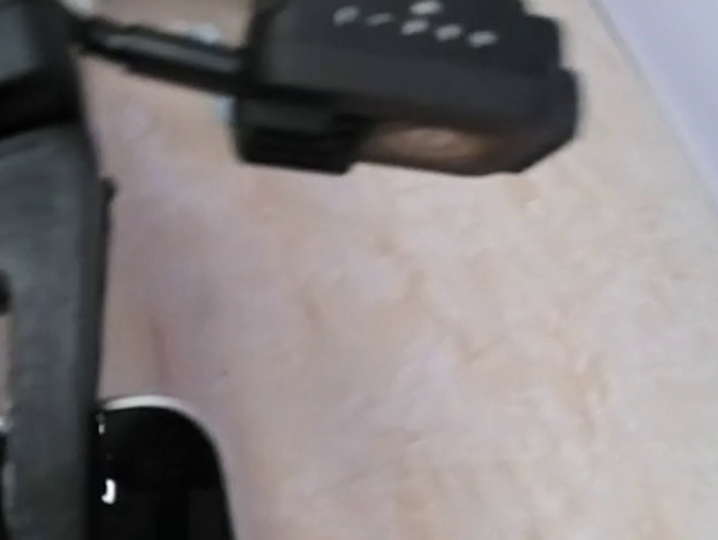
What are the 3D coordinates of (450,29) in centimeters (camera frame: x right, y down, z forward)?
(1.3, -3.5, 12.8)

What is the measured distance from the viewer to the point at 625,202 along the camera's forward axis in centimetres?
50.6

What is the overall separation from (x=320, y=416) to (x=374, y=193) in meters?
0.120

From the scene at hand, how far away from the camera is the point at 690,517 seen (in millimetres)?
382

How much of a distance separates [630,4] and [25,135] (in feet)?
2.085

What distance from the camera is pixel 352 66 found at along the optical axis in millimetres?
124

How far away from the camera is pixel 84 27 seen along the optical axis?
131 millimetres

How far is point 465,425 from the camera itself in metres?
0.343

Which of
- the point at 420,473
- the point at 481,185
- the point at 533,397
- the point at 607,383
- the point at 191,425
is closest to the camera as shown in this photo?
the point at 191,425

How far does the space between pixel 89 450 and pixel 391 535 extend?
20.3cm

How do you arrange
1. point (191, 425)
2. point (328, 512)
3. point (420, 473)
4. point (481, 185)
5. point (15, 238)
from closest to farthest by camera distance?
1. point (15, 238)
2. point (191, 425)
3. point (328, 512)
4. point (420, 473)
5. point (481, 185)

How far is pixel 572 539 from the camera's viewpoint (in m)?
0.338

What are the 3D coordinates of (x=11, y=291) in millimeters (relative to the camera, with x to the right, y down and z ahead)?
(-42, 2, 104)

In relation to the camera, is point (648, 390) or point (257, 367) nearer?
point (257, 367)

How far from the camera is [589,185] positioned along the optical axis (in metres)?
0.497

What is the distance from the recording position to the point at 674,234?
0.518 metres

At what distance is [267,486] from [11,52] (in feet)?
0.703

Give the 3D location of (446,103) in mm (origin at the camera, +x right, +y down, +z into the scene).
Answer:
(13, -24, 129)

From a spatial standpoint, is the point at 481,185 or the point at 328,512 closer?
the point at 328,512

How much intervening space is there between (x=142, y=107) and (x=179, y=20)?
21.6 centimetres

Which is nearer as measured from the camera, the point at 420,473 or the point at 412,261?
the point at 420,473

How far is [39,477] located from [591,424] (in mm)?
311

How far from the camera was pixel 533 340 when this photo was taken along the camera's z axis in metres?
0.393
